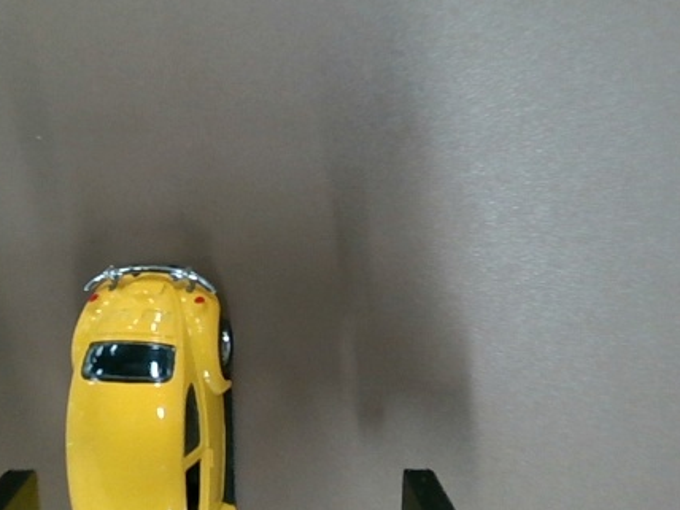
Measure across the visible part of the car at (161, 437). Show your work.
Actual size: about 5.1 cm
Edge pixels: (65, 440), (230, 436)
Size in pixels = sqrt((230 - 65)^2 + (440 - 436)^2) = 165 px
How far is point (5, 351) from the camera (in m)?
0.209
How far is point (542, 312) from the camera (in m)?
0.178
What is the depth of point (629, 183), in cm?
16.9
